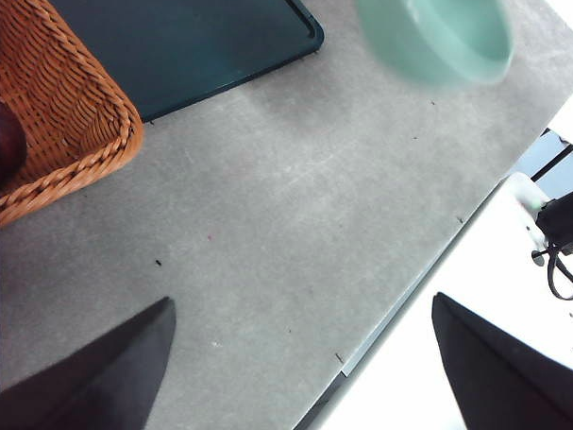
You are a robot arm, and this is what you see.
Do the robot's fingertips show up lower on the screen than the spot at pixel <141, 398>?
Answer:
no
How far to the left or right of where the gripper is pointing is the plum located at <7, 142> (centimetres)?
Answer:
left 17.4 centimetres
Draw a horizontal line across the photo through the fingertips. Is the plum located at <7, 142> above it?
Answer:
yes
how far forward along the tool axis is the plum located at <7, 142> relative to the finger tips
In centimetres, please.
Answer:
14.1 centimetres
